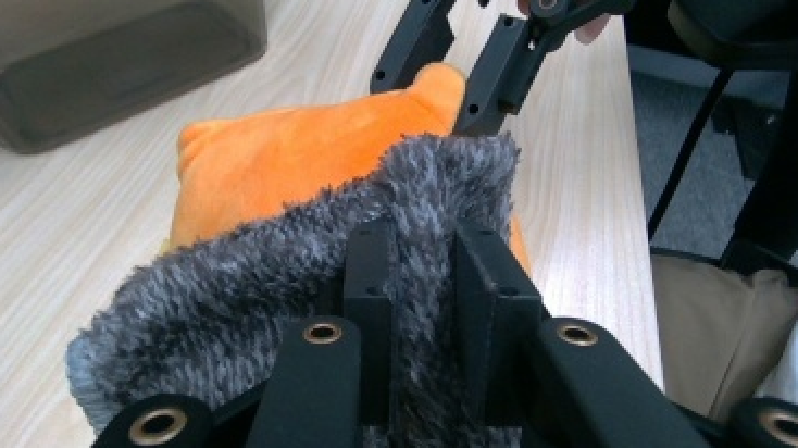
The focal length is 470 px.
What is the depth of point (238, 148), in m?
0.14
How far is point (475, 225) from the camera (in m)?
0.09
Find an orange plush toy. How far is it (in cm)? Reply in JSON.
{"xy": [262, 159], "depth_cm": 12.7}
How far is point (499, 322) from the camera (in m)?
0.07
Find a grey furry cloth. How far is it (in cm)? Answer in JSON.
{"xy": [181, 340], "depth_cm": 8.7}
